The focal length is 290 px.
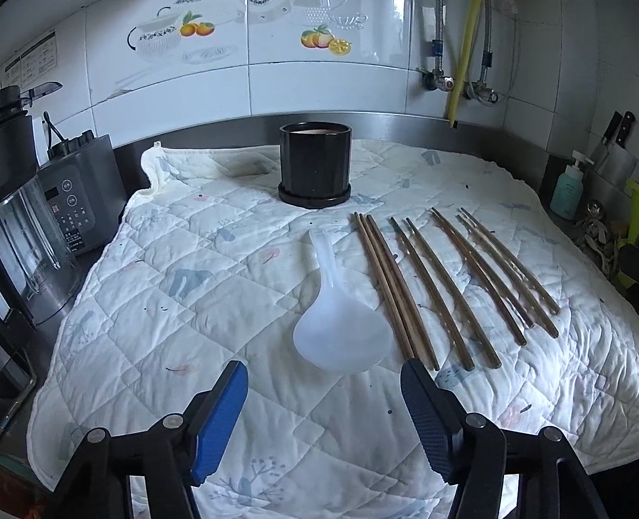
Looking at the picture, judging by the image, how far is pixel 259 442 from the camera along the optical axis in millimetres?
158

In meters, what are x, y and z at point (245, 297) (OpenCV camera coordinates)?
(-0.071, 0.035, 0.266)

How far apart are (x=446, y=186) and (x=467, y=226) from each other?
16.4cm

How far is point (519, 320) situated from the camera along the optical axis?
237 mm

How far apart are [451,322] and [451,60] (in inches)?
24.74

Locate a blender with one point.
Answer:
[6,225]

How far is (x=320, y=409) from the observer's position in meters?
0.178

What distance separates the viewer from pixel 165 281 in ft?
0.928

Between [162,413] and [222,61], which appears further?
[222,61]

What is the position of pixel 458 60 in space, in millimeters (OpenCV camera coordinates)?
(322, -484, 500)

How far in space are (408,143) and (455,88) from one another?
195 mm

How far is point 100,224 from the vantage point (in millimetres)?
344

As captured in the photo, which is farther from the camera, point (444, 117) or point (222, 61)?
point (444, 117)

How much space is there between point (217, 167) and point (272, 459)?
504 millimetres

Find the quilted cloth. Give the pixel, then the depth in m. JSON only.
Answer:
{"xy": [183, 318], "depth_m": 0.241}

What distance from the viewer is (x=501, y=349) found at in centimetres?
21.2

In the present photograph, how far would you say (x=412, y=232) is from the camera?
36.4cm

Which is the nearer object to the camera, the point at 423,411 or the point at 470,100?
the point at 423,411

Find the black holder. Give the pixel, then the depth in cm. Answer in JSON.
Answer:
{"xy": [315, 165], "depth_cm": 38.5}

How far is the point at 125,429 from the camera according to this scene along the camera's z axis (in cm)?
15.1
